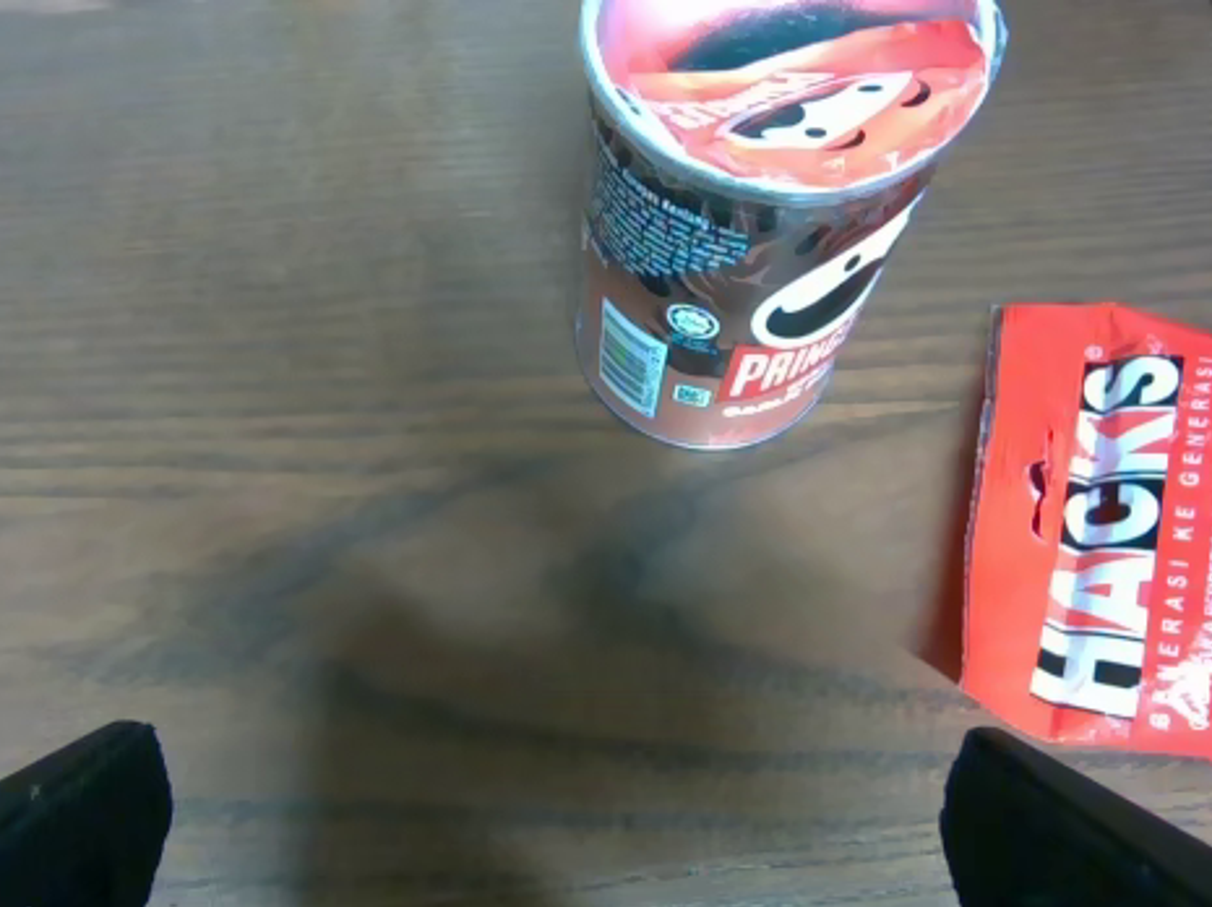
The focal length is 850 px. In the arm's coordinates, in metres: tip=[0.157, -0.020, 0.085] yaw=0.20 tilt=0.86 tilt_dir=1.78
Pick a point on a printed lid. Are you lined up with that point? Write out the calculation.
Printed lid: pixel (798, 95)
Going straight down, the gripper lands at: (548, 800)
Gap right in the picture ≈ 0.040 m
Gap up in the picture ≈ 0.100 m
Picture right, in the arm's axes = (cos(yaw), sin(yaw)) = (cos(0.20), sin(0.20)) = (0.980, 0.199)
Picture up, in the arm's axes = (-sin(yaw), cos(yaw)) = (-0.199, 0.980)
Move = gap right · picture right + gap up · picture up = 0.040 · (0.980, 0.199) + 0.100 · (-0.199, 0.980) = (0.019, 0.106) m
Goal = tip + move = (0.157, -0.020) + (0.019, 0.106) = (0.176, 0.086) m
Length of the move = √(0.019² + 0.106²) = 0.108 m
Lined up (within 0.02 m)? 0.108 ≥ 0.02, so no
